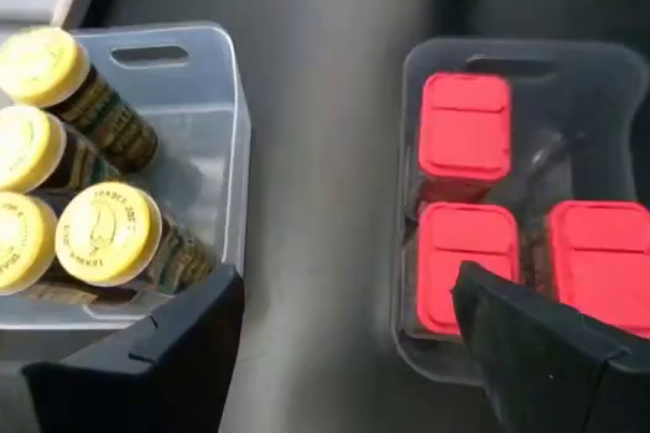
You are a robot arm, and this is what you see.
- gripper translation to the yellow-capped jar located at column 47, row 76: 15.8 centimetres left, 5.3 centimetres up, 13.9 centimetres forward.
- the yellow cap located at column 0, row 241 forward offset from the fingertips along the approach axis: 7.1 centimetres.
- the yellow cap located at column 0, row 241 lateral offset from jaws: 15.4 centimetres left.
